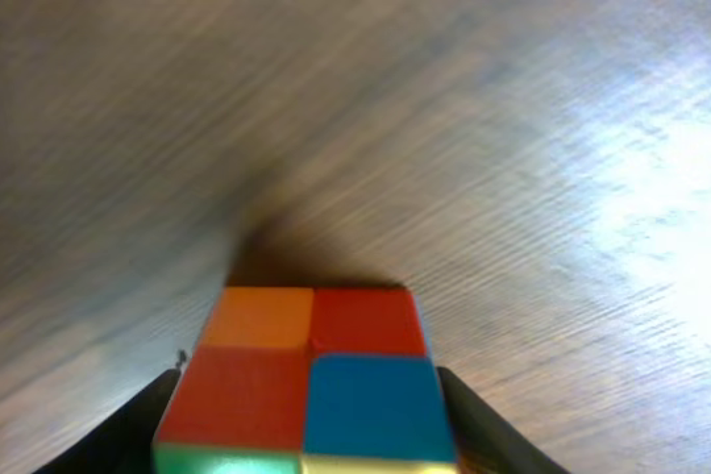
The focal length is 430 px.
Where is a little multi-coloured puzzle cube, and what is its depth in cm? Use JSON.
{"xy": [307, 396], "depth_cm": 7.3}
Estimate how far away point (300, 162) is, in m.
0.099
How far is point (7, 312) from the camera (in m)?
0.127
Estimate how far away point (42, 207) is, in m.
0.111
